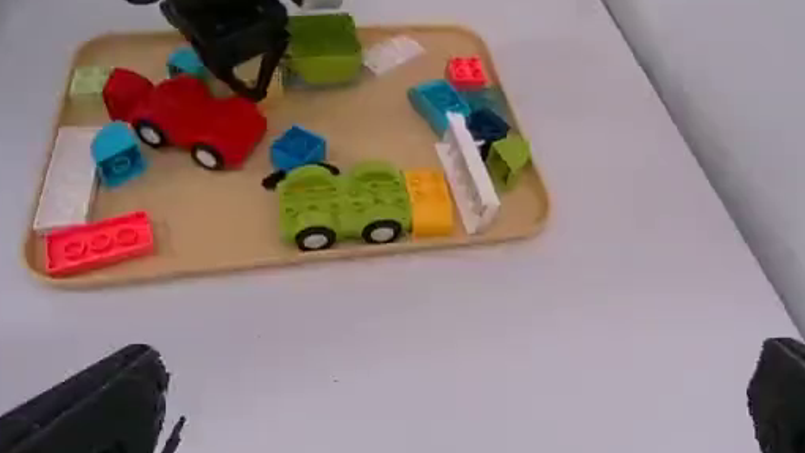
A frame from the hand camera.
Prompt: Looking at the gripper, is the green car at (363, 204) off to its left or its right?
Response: left

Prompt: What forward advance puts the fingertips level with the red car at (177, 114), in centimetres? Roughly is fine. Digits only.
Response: 37

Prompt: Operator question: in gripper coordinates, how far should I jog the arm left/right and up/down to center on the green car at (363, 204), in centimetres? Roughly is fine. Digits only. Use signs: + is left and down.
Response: 7, 16

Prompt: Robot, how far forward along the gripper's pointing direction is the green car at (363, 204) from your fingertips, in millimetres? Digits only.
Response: 324

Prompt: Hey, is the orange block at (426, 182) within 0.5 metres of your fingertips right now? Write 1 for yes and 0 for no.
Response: 1

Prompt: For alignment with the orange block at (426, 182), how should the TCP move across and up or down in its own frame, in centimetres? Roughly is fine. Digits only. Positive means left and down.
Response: 3, 16

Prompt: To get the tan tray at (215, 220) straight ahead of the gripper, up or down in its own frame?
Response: down

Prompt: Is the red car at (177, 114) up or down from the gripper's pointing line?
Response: down

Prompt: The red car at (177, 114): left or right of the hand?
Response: left

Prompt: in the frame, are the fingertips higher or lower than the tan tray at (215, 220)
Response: lower

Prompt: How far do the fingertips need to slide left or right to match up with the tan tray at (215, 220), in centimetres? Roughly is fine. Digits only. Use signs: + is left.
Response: 18

